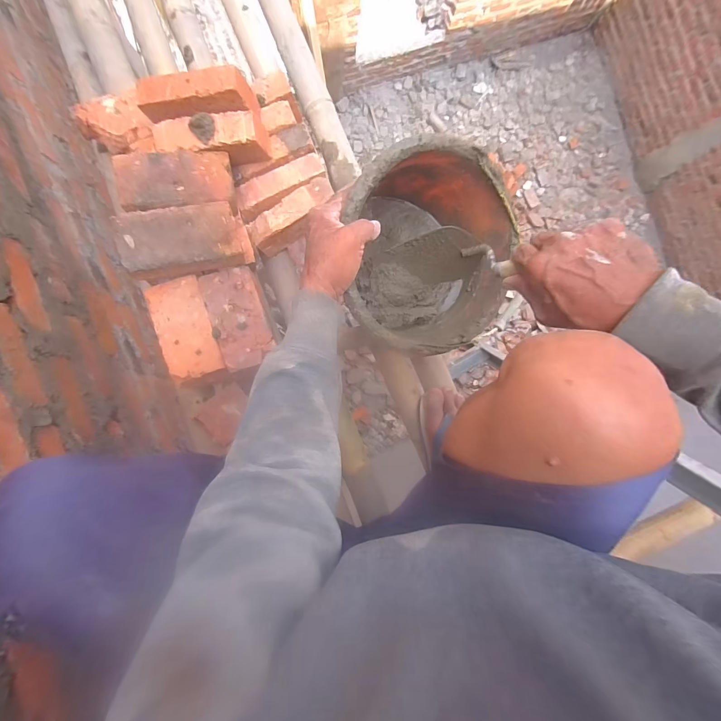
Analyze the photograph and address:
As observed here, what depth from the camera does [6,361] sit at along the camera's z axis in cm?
43.0

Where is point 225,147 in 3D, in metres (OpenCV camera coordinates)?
(-0.194, -0.307, 0.486)

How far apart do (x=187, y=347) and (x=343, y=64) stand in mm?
2278

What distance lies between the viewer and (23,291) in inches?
19.40

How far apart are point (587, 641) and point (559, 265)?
26.2 centimetres

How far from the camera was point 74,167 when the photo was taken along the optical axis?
2.447ft

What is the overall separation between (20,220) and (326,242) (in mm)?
545

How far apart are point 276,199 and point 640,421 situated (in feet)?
1.821

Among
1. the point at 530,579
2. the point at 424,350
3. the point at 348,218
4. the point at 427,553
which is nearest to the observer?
the point at 530,579

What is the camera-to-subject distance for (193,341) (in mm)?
498

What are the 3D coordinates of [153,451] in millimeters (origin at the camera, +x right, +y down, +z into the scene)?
(-398, 175, 650)

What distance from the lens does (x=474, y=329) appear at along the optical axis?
1.607ft

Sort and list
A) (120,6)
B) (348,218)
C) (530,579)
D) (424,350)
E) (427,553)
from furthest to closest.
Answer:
(120,6) > (424,350) > (348,218) > (427,553) > (530,579)

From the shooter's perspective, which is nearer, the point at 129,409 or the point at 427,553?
the point at 427,553

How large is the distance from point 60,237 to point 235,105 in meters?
0.420

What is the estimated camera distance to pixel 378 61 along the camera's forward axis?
210.9cm

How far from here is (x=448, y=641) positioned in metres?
0.197

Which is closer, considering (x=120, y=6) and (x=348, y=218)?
(x=348, y=218)

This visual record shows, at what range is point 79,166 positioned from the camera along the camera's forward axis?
76.8 centimetres

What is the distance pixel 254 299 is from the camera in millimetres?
511

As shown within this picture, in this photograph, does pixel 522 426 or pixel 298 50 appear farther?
pixel 298 50

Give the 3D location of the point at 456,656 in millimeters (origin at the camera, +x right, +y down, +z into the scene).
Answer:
(54, 166, 190)
